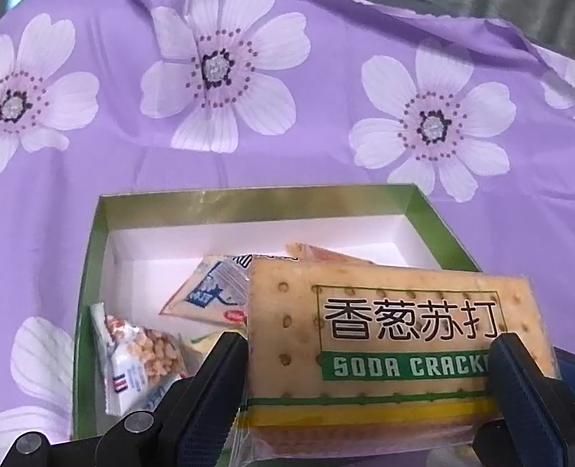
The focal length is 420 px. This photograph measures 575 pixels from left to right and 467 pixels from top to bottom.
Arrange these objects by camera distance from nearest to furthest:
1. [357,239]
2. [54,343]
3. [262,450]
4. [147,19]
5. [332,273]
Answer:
[262,450], [332,273], [54,343], [357,239], [147,19]

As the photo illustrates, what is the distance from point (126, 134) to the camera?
1.677ft

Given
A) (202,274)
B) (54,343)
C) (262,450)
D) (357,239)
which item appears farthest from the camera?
(357,239)

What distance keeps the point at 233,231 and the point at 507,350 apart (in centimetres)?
27.0

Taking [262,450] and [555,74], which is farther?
[555,74]

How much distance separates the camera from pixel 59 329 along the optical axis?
27.5 cm

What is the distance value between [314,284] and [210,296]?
190 millimetres

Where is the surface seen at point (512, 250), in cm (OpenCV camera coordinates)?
(24.2, 1.9, 40.5)

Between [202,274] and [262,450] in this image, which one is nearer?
[262,450]

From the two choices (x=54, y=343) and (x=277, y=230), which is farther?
(x=277, y=230)

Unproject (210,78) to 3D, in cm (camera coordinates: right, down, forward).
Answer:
(-10.3, -19.1, 49.5)

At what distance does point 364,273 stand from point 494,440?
0.210 ft

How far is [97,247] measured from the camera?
27.5 cm

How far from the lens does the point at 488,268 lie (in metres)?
0.379

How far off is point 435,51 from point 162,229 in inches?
16.80

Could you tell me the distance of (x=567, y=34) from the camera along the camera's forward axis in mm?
913

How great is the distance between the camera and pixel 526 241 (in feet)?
1.375

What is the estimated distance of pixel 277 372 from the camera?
0.105 metres

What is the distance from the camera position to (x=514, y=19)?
0.888 meters

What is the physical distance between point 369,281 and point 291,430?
5.1 centimetres

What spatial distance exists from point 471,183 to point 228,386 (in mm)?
482

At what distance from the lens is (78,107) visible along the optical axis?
1.604ft

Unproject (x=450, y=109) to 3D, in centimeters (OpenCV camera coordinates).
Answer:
(22.1, -17.4, 52.7)
